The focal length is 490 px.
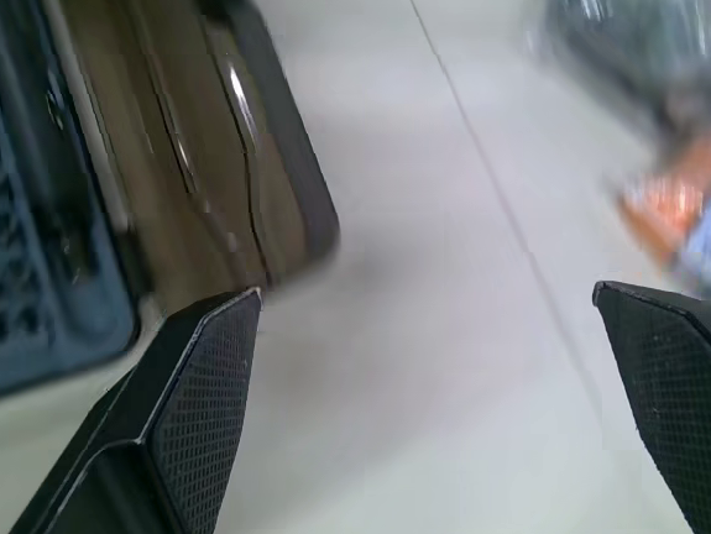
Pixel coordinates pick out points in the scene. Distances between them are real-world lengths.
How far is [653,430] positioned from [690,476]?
11 mm

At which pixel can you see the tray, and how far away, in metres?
(24, 197), 0.166 metres

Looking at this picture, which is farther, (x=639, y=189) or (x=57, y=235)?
(x=639, y=189)

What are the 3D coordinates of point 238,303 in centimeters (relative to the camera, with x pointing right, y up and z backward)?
(-2.2, -0.7, -9.0)

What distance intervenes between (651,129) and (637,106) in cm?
2.3

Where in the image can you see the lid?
(205, 136)

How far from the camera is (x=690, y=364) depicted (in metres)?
0.07

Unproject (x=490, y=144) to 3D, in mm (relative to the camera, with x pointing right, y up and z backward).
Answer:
(93, 85, -337)

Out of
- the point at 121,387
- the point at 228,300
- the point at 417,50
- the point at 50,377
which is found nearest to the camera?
the point at 121,387

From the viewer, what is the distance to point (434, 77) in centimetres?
33.2

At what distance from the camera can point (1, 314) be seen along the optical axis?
0.15 metres

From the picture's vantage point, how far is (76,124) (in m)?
0.18

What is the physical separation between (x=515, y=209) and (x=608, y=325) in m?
0.24

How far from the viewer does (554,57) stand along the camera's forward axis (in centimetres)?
38.3

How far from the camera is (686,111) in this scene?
1.303ft

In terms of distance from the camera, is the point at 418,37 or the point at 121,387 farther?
the point at 418,37

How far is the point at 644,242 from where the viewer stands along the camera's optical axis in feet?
1.15

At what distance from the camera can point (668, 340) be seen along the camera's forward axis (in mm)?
77

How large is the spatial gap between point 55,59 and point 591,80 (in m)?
0.37
